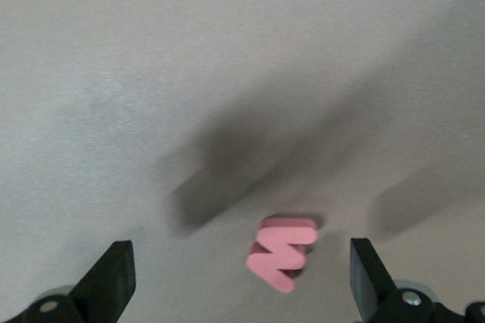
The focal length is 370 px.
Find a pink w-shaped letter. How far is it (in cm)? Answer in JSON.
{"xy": [277, 256], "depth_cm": 16.0}
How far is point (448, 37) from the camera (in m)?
0.140
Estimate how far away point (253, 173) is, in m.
0.159
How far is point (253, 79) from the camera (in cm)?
14.8
